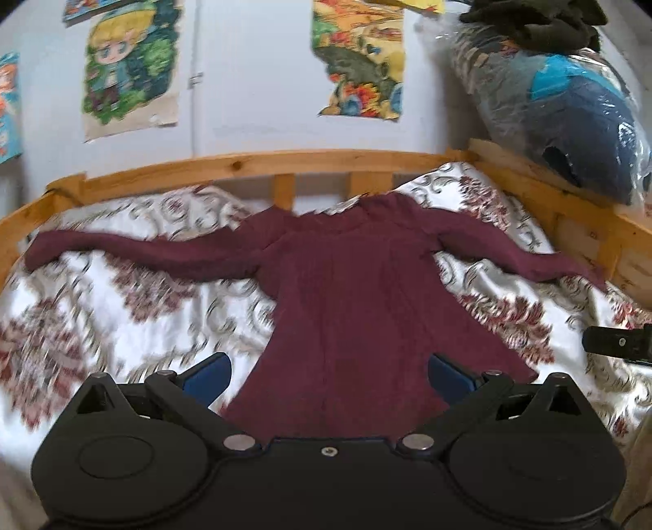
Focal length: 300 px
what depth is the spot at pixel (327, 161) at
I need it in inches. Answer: ~27.2 inches
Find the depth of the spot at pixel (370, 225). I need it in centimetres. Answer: ~61.8 centimetres
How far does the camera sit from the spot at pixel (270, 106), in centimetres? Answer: ~64.7 centimetres
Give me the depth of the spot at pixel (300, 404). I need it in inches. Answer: ~12.4 inches
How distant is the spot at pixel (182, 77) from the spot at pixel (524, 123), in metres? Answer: ~0.788 metres
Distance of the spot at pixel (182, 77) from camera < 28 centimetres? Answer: No
